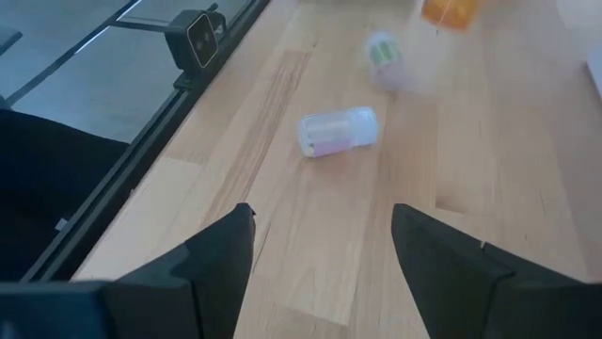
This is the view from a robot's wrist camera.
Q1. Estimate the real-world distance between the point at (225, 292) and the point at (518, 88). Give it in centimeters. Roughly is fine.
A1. 34 cm

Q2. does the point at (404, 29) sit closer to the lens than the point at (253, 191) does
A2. No

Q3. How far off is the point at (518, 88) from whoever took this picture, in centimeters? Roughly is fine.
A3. 30 cm

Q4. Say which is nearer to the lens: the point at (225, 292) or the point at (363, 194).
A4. The point at (225, 292)

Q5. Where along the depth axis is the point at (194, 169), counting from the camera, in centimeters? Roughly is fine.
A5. 25 cm

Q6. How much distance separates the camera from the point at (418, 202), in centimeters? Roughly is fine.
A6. 22 cm

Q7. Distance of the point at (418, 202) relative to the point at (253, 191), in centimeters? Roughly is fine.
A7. 12 cm

